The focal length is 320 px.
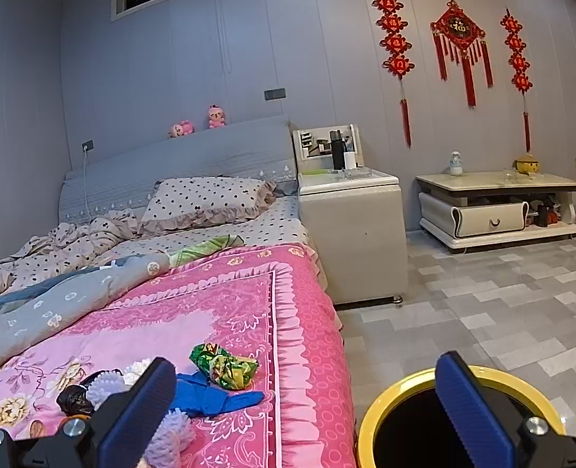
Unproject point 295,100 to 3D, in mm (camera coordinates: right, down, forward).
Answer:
(45, -1031, 2354)

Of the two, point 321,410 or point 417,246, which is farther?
point 417,246

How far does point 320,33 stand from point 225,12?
2.606 feet

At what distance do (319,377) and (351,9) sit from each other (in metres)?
2.71

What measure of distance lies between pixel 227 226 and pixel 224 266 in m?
0.88

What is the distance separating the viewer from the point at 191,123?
2411 millimetres

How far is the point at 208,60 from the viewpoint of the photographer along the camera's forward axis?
2279 mm

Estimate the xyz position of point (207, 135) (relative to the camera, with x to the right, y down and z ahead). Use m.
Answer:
(-0.597, -0.739, 2.273)

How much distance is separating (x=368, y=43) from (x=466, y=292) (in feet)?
6.53

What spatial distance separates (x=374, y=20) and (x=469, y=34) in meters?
0.87

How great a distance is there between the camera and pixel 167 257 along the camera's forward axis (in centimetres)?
100.2

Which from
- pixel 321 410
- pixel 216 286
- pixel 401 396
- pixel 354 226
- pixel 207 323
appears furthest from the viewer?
pixel 354 226

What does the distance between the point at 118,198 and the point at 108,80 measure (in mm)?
1146

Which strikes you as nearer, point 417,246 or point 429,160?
point 417,246

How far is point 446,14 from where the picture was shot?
2075 mm

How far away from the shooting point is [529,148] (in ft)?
7.64

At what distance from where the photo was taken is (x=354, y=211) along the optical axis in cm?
137.6

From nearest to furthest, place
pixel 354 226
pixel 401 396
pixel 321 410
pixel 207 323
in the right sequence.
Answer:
pixel 321 410, pixel 401 396, pixel 207 323, pixel 354 226

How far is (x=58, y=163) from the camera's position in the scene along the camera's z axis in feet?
7.56

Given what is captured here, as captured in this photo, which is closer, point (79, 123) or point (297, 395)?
point (297, 395)

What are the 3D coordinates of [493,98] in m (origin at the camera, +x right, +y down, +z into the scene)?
(1.762, -1.251, 2.243)

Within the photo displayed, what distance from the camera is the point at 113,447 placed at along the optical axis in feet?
0.20

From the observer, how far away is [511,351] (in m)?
0.95
